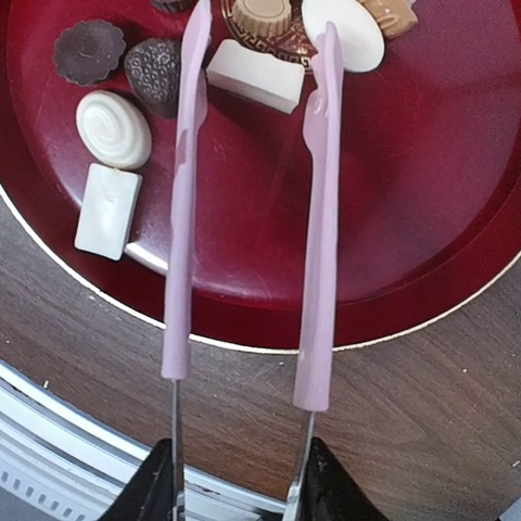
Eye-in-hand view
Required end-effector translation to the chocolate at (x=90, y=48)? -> Left 2 inches, up 4 inches, forward 3 inches
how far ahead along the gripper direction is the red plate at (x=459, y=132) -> Roughly 4 inches
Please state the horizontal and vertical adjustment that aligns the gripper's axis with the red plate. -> Right 4 inches, up 3 inches
